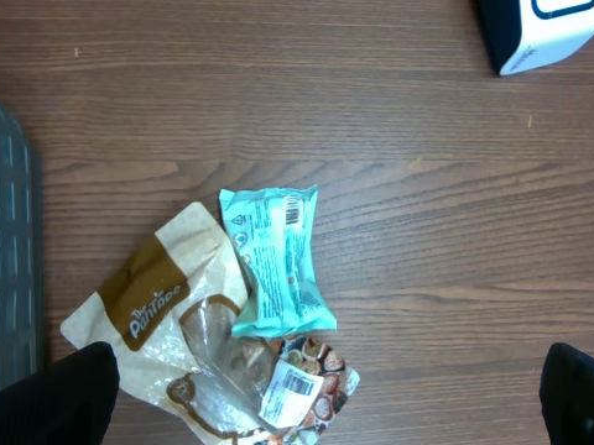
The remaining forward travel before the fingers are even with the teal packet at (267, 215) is 9.2 inches.
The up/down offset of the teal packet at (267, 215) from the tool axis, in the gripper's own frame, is 2.7 inches down.
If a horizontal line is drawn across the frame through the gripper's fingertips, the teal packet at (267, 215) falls above it.
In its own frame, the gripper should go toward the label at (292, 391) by 0.9 inches to the left and 7.0 inches down.
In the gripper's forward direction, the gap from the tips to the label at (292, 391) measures 5.8 inches.
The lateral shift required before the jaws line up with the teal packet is 1.8 inches to the left.
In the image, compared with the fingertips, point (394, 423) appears lower.
